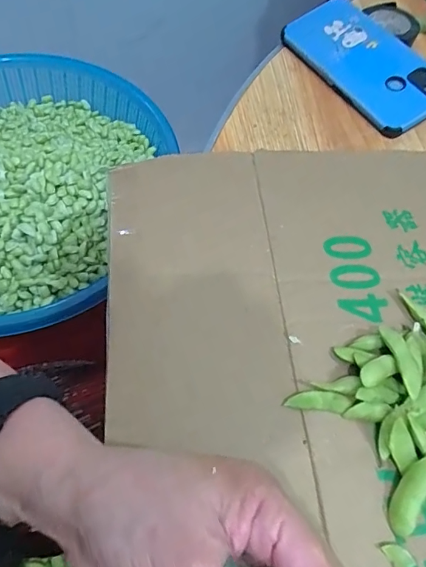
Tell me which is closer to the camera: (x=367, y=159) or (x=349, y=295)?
(x=349, y=295)

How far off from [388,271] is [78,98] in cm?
50.0

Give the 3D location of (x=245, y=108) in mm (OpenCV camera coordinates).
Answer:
(28, -159, 398)

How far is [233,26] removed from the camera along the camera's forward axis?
107.7cm

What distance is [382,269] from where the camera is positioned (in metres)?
0.336

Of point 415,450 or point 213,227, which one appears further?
point 213,227

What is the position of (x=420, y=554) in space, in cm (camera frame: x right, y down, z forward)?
(10.5, 13.9, 25.9)

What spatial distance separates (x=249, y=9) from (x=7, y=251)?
0.907 metres

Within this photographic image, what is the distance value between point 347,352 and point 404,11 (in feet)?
1.283

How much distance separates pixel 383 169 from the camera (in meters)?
0.380

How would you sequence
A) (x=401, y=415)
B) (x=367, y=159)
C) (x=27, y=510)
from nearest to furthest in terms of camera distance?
(x=27, y=510), (x=401, y=415), (x=367, y=159)

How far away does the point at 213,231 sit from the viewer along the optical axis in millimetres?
327

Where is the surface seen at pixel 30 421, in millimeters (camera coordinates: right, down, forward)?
(-89, 66, 217)

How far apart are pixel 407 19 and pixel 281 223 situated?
29.8 cm

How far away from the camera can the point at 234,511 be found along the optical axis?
18.8 centimetres

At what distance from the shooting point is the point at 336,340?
1.007 ft

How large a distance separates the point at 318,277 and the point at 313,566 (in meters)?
0.184

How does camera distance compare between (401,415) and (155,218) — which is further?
(155,218)

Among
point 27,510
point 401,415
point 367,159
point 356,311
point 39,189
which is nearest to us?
point 27,510

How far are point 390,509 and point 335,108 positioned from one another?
0.322m

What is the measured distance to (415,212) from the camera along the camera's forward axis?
360mm

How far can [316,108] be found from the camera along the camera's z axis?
0.414 metres

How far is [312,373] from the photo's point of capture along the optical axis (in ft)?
0.970
